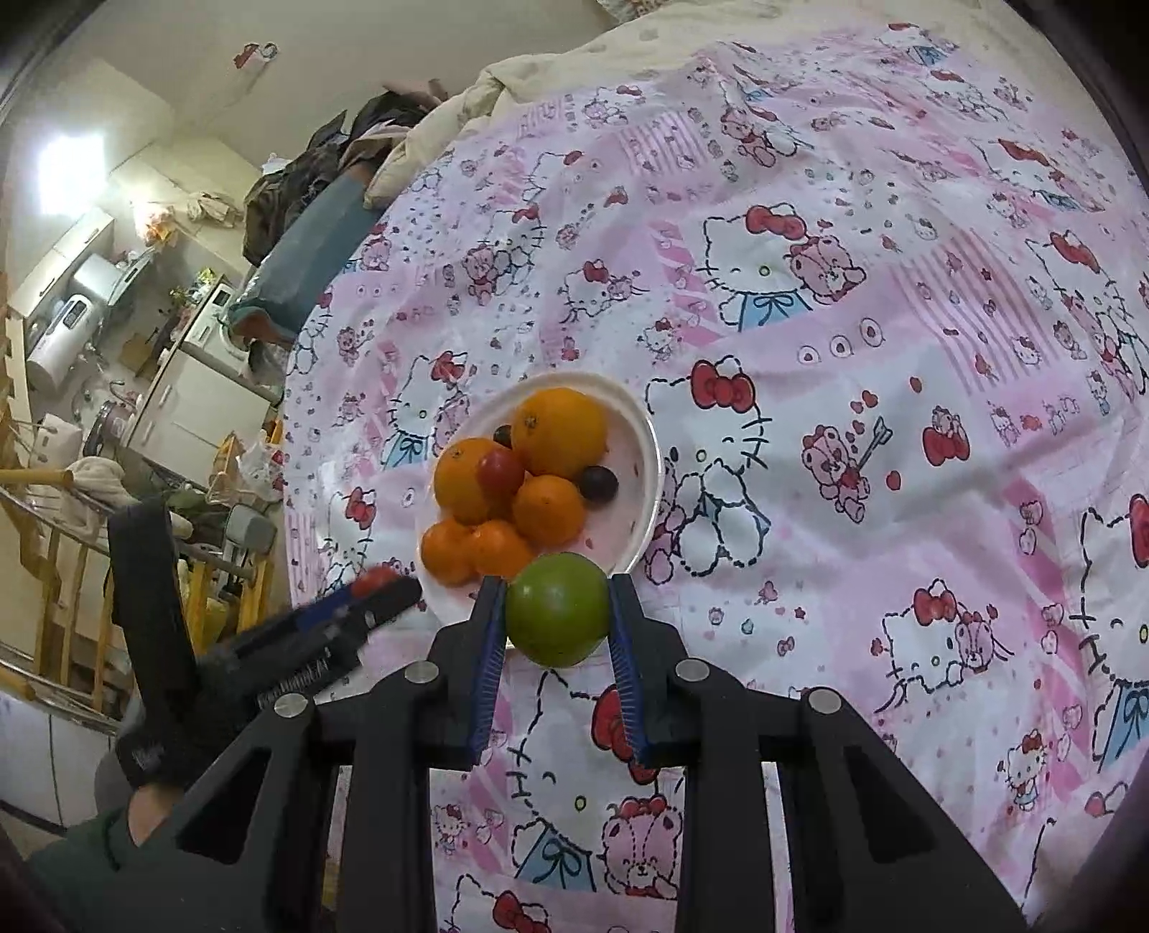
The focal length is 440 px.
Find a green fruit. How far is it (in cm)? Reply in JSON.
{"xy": [556, 603], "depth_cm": 11.1}
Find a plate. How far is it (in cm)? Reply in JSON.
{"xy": [616, 536], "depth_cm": 26.4}
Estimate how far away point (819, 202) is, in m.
0.248
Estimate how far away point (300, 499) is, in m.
0.482
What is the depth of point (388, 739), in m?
0.060
